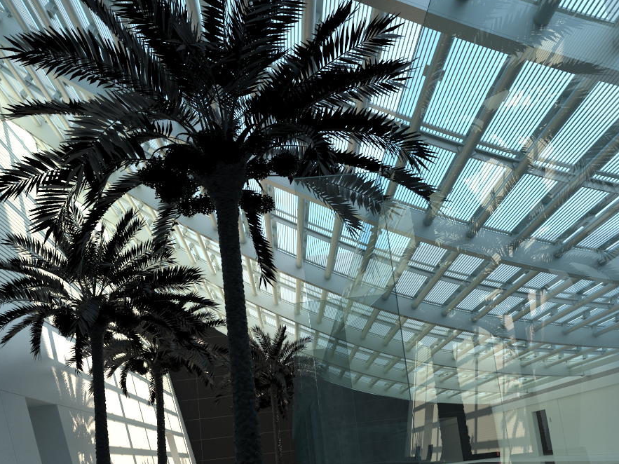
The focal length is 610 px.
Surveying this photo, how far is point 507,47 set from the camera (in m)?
1.74

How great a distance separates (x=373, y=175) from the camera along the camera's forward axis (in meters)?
3.72

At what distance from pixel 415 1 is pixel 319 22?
2234 millimetres

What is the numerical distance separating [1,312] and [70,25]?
651 cm

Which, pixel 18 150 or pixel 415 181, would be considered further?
pixel 18 150

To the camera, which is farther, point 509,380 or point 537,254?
point 509,380

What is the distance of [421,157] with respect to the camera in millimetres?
2713

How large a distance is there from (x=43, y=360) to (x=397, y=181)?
49.4ft

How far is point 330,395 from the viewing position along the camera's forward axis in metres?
3.23

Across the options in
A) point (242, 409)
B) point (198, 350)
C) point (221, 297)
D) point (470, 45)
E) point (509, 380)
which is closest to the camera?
point (509, 380)

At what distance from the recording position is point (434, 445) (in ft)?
9.05

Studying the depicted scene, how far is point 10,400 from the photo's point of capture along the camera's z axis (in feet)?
42.2

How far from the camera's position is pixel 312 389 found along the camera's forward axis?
6012mm

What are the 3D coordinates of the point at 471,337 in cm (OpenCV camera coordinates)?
(58, 37, 215)

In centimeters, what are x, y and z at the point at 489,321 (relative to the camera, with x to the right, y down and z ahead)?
(58, 29, 196)

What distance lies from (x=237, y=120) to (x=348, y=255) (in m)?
5.19

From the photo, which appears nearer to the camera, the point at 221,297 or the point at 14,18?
the point at 14,18

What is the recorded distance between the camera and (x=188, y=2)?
9972 mm

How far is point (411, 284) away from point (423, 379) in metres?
0.48

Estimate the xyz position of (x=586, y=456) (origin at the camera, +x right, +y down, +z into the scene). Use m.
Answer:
(0.64, 0.52, 1.34)

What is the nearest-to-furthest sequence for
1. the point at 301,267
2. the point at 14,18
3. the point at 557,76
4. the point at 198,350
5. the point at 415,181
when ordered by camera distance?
the point at 557,76 → the point at 415,181 → the point at 198,350 → the point at 14,18 → the point at 301,267

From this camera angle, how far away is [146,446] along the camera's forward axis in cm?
2371

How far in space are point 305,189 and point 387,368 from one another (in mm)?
1146
